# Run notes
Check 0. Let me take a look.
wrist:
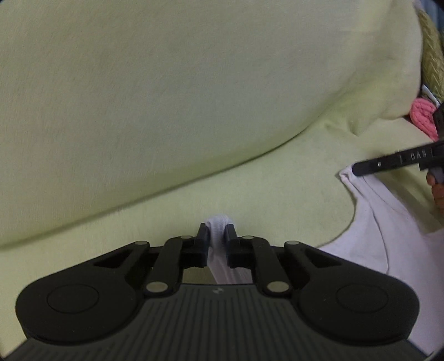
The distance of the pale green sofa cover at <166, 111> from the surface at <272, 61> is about 108 millimeters.
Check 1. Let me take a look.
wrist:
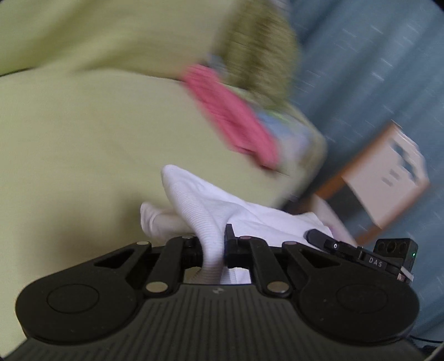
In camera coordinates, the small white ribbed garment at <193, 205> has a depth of 128 millimeters.
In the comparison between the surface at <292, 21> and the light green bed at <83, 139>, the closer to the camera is the light green bed at <83, 139>.
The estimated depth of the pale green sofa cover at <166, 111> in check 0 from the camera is 150 millimeters.
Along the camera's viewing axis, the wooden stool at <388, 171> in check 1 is 684 millimeters out.
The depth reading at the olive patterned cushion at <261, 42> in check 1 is 545 millimeters.
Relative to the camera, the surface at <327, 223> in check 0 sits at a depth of 199 millimeters.
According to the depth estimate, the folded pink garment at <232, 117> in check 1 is 599 millimeters from the camera.
